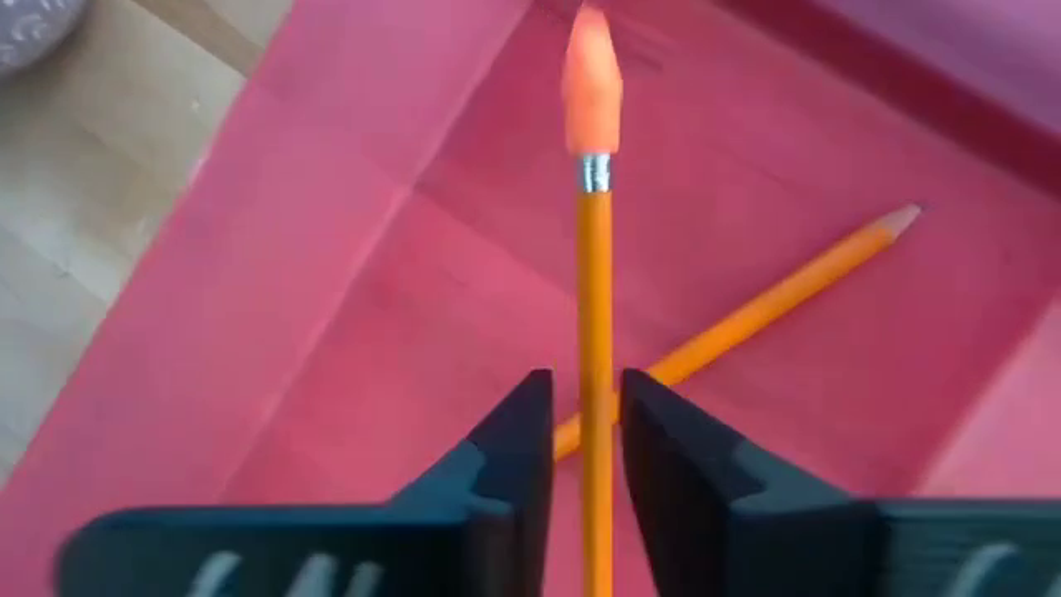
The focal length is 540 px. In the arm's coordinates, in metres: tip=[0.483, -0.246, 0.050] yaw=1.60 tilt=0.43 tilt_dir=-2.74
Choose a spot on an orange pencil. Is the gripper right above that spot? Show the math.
Orange pencil: pixel (592, 264)
Spot straight below the gripper: (604, 370)
Error right in the picture ~ 0.001 m
Error up in the picture ~ 0.024 m
Picture right, in the arm's axes = (cos(yaw), sin(yaw)) = (cos(1.60), sin(1.60)) = (-0.029, 1.000)
Picture up, in the arm's axes = (-sin(yaw), cos(yaw)) = (-1.000, -0.029)
Move = error right * picture right + error up * picture up = 0.001 * (-0.029, 1.000) + 0.024 * (-1.000, -0.029) = (-0.024, 0.000) m
Target = tip + move = (0.483, -0.246) + (-0.024, 0.000) = (0.459, -0.246) m
Length of the move = sqrt((-0.024)**2 + 0.000**2) = 0.024 m
Lined up (within 0.02 m)? 0.024 >= 0.02, so no
